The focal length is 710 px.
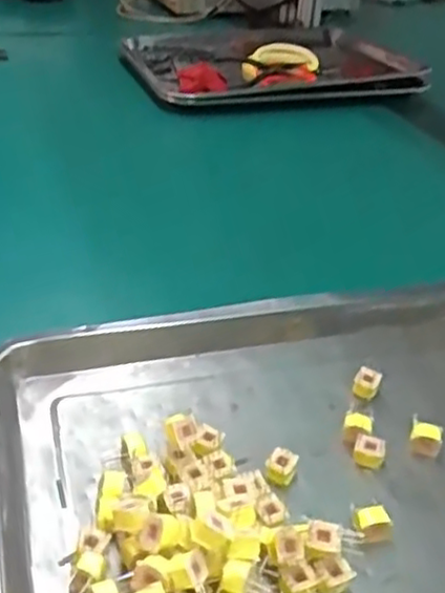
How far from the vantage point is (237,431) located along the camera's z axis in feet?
1.379

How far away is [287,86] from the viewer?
91.1 centimetres

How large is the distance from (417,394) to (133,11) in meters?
1.011

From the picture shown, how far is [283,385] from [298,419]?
0.032m

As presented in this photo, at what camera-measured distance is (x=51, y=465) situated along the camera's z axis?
0.380 meters

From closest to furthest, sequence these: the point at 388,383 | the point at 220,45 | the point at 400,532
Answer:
1. the point at 400,532
2. the point at 388,383
3. the point at 220,45

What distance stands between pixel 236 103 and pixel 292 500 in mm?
629

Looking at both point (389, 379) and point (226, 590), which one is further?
point (389, 379)

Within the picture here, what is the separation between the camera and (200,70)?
88.4 centimetres

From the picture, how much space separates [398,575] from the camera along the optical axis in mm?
349

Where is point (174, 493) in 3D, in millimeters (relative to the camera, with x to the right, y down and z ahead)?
(-25, 102, 371)

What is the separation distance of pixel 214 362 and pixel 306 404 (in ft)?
0.216

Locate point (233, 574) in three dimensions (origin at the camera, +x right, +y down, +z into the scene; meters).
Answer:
(0.005, 0.121, 0.313)

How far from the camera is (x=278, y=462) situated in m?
0.391

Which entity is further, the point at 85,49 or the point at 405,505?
the point at 85,49

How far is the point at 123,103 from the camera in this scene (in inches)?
46.71

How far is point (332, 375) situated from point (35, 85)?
2.706 feet

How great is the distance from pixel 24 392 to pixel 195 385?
0.105m

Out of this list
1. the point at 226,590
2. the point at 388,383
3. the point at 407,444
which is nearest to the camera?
the point at 226,590

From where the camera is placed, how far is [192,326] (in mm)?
466

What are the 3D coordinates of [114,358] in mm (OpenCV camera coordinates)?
(-69, 40, 453)

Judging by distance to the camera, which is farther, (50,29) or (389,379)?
(50,29)

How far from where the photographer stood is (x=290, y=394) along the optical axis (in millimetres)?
446
